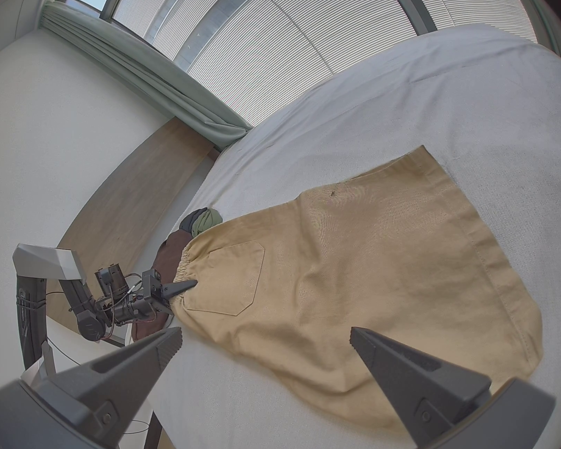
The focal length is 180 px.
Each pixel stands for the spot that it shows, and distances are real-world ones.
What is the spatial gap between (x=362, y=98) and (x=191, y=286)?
23.73 inches

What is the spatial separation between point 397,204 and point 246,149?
0.771 metres

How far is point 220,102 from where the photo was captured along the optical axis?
105.7 centimetres

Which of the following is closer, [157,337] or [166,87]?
[157,337]

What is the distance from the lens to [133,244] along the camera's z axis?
29.54 inches

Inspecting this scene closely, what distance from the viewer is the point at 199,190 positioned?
973 millimetres

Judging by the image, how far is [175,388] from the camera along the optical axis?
216mm

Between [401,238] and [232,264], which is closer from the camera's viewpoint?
[401,238]

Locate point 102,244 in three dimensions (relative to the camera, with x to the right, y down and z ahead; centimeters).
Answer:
(-86.7, 7.8, 63.3)

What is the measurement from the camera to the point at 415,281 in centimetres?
13.4

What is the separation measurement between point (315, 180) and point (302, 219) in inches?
4.63

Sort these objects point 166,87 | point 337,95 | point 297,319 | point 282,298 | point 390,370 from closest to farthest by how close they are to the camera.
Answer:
point 390,370
point 297,319
point 282,298
point 337,95
point 166,87

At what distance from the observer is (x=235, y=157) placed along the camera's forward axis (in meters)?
0.866

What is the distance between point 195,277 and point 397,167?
0.377 meters

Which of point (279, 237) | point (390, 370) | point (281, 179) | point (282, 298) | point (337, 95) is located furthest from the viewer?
point (337, 95)

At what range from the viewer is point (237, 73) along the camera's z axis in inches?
37.36

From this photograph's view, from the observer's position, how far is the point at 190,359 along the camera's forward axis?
24.4cm

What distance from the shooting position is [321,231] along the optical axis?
0.681 ft

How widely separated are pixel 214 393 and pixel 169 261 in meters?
0.405

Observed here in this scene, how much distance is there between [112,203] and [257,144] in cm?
81.0

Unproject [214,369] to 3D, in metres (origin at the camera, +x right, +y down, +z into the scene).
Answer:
(-0.095, 0.212, 0.204)

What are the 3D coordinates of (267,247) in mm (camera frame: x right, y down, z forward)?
(-20, 35, 272)
